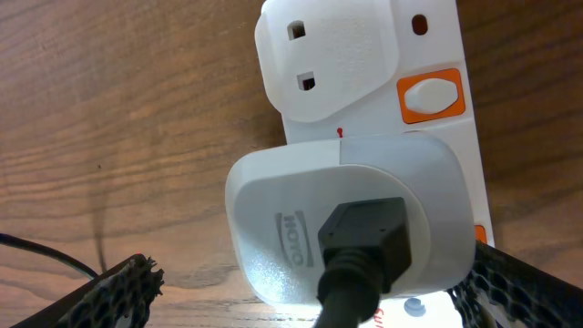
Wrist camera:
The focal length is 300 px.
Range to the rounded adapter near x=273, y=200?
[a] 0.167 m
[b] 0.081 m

[b] 0.081 m

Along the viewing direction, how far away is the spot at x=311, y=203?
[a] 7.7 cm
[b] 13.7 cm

[a] 7.7 cm

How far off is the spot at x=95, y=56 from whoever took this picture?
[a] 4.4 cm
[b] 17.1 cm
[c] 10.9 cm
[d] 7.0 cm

[b] 17.1 cm

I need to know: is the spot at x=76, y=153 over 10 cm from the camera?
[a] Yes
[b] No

[a] Yes

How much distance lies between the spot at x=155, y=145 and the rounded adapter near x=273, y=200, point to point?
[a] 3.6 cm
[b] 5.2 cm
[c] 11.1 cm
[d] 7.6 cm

[c] 11.1 cm

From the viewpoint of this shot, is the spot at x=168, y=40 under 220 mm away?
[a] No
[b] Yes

[b] Yes

